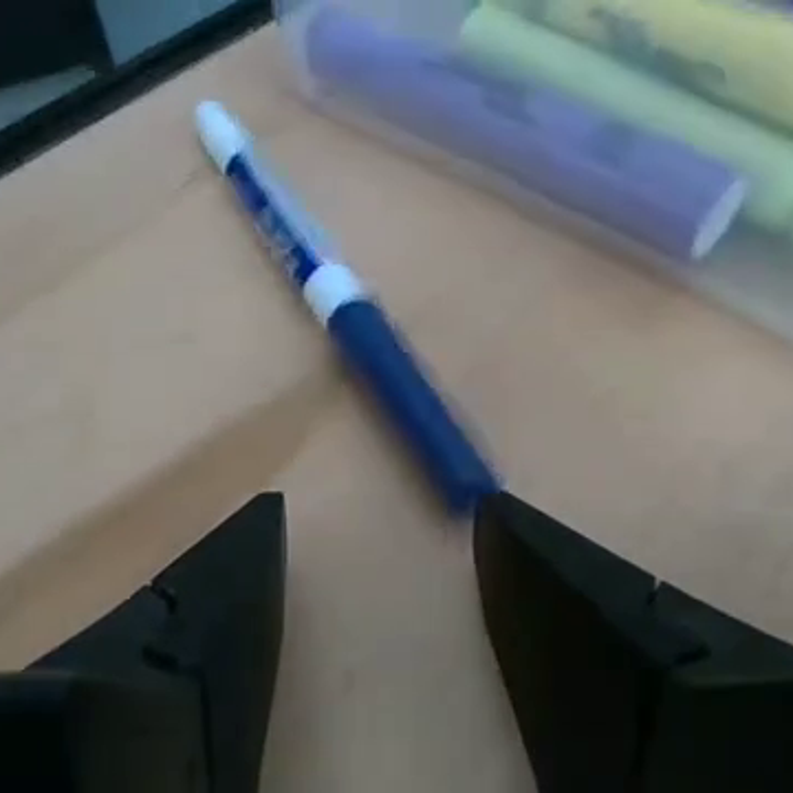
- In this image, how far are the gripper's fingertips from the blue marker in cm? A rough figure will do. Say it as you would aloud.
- five centimetres
